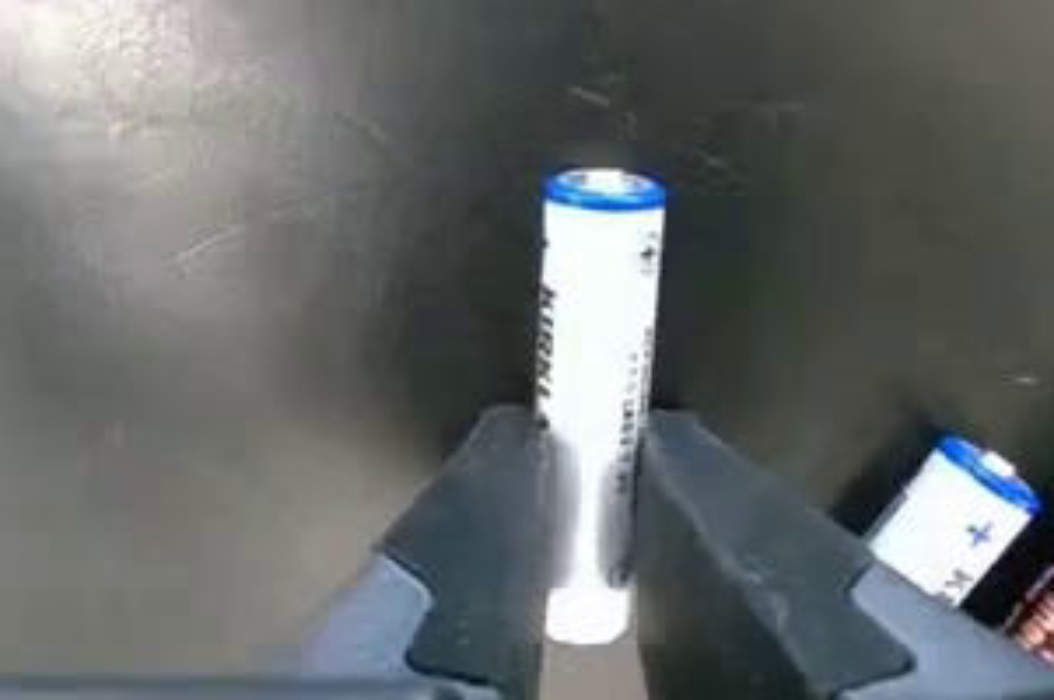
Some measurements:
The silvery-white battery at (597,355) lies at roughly 9.7 cm from the camera.
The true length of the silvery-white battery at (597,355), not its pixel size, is 4.3 cm.
